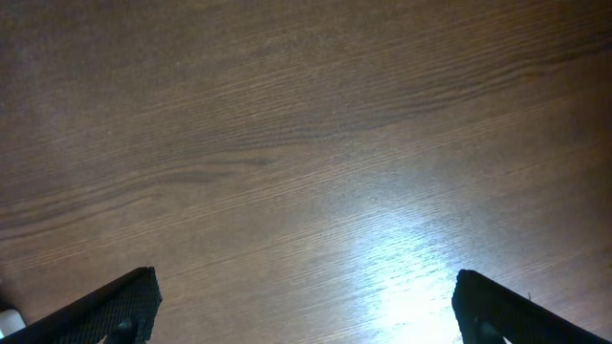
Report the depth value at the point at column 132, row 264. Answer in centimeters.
27.0cm

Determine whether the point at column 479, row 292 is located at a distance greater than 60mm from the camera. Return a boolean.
true

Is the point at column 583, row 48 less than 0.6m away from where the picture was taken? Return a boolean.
true

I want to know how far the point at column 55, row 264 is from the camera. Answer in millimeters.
263mm

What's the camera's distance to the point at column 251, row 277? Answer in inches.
11.2in

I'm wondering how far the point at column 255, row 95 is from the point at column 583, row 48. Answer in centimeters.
30.2cm

